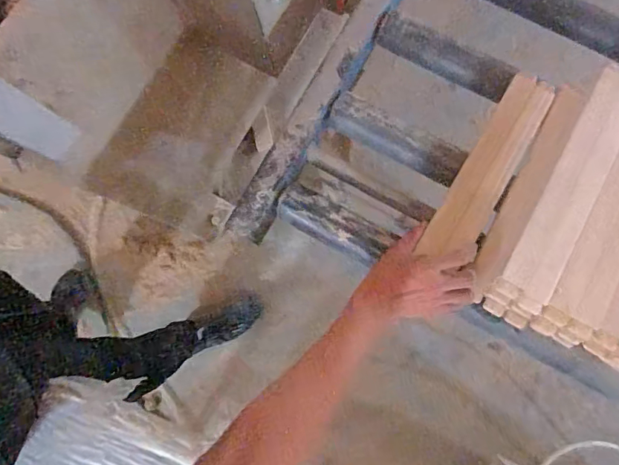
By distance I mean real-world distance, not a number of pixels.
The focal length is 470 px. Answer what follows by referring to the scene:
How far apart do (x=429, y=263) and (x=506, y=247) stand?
4.06 inches

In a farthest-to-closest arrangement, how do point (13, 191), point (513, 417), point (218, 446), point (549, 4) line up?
point (13, 191) > point (513, 417) > point (549, 4) > point (218, 446)

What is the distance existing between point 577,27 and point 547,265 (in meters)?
0.391

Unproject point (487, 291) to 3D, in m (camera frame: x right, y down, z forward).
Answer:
(0.214, 0.069, 0.546)

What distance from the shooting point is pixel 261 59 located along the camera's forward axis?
0.821 meters

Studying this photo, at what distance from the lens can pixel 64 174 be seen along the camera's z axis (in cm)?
80.4

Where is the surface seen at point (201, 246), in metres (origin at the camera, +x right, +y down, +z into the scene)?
(-0.316, 0.037, 1.431)

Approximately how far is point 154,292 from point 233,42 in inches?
33.87

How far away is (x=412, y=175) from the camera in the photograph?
1127 millimetres

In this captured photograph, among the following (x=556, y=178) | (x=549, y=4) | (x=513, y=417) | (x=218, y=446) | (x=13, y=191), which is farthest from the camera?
(x=13, y=191)

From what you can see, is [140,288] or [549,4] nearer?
[549,4]

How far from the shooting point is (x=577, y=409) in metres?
1.251

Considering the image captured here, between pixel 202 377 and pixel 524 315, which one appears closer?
pixel 524 315

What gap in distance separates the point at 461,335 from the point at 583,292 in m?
0.917

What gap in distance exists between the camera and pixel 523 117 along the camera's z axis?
0.597 metres

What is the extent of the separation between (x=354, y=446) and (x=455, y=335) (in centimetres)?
43.0

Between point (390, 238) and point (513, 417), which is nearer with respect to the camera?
point (390, 238)

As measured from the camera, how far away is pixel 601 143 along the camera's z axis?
1.765ft

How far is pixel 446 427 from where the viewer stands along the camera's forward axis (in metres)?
1.353

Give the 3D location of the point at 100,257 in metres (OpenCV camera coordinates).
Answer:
(-0.604, 0.068, 1.442)

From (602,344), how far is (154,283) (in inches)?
47.16

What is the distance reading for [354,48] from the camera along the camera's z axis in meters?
0.643

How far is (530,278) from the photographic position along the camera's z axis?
0.528m
